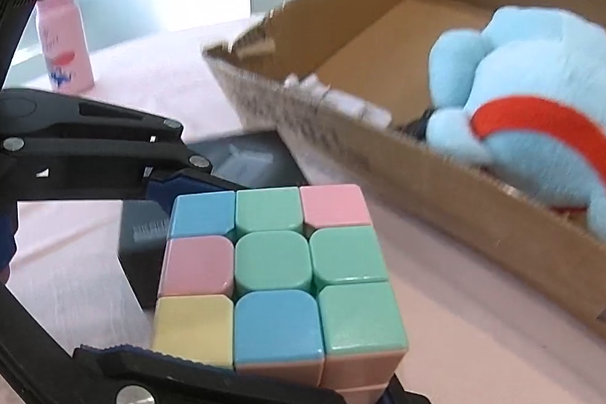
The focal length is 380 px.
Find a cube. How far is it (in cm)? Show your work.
Position in the image: (276, 278)
Edges: (235, 264), (311, 260)
Size in the image = √((311 - 235)² + (264 - 260)²) = 76 px
Real size ≈ 2.0 cm
Distance from the camera = focal length · real size / size in the image = 380 · 2.0 / 76 = 10.0 cm
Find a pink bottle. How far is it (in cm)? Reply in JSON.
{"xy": [64, 38], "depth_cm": 36.3}
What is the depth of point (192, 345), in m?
0.088
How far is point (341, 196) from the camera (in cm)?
11.6
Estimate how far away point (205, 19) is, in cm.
142.4
